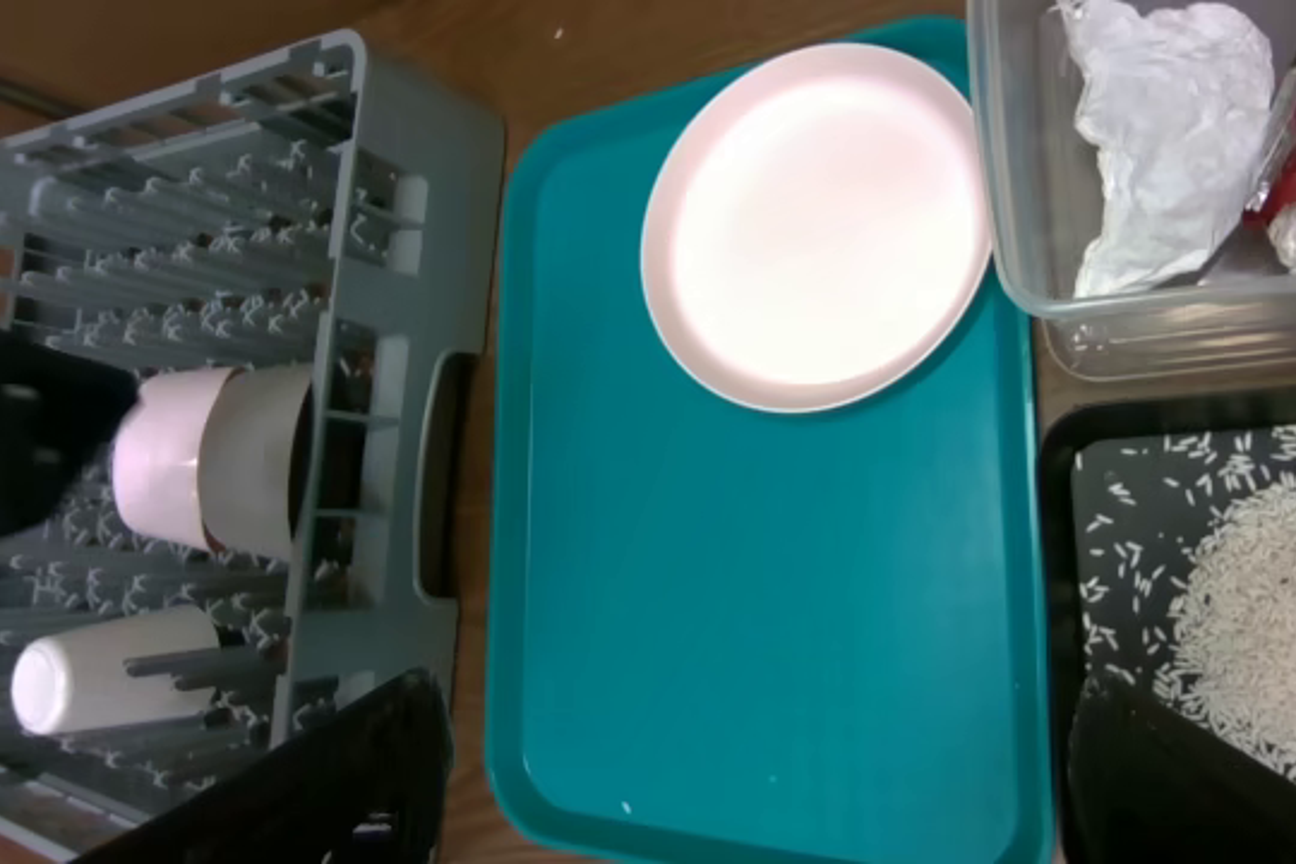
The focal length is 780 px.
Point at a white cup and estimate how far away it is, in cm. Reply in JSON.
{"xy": [78, 694], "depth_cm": 45.6}
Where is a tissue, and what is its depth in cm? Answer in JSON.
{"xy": [1177, 68], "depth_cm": 30.4}
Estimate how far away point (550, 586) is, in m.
0.45
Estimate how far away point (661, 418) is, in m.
0.43
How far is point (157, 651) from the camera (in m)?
0.49
